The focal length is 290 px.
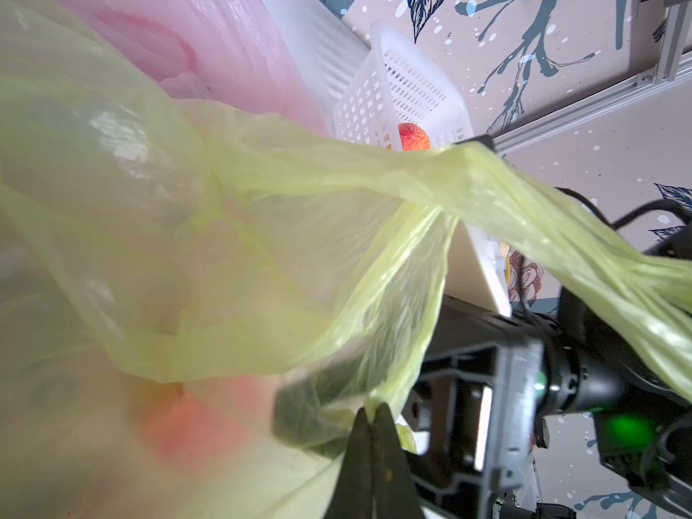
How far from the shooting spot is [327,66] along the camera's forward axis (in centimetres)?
38.5

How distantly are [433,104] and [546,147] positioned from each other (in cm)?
50.9

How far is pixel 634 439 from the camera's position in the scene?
0.145 meters

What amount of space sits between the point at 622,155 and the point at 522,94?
26.6cm

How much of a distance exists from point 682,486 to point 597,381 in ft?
0.180

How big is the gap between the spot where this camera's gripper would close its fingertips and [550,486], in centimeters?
91.8

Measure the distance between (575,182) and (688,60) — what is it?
0.284 m

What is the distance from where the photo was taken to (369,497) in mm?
64

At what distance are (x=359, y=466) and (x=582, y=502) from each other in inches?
36.83

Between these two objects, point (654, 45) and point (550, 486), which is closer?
point (654, 45)

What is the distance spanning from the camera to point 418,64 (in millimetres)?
360

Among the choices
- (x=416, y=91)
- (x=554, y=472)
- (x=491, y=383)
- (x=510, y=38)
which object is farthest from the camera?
(x=554, y=472)

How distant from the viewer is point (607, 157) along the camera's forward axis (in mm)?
649

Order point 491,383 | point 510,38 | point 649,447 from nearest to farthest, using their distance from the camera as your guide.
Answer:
point 491,383
point 649,447
point 510,38

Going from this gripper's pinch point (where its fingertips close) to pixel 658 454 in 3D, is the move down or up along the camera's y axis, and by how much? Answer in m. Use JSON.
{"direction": "down", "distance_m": 0.043}

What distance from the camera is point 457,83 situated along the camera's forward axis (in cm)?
63.3

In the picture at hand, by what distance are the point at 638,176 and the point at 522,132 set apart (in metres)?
0.285

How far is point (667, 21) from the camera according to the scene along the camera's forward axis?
448 millimetres

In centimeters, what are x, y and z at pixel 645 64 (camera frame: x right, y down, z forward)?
(66.9, -40.6, 58.9)

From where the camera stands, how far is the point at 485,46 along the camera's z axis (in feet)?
1.814

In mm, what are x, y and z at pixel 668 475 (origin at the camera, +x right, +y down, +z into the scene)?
(153, 96, 128)

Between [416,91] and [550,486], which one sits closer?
[416,91]

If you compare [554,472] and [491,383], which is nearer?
[491,383]

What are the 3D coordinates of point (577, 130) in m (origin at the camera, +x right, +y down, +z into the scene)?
(0.595, -0.309, 0.695)

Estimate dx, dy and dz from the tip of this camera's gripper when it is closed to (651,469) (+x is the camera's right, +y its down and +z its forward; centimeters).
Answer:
(14.6, 5.0, 4.1)

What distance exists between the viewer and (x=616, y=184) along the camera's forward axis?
635 millimetres
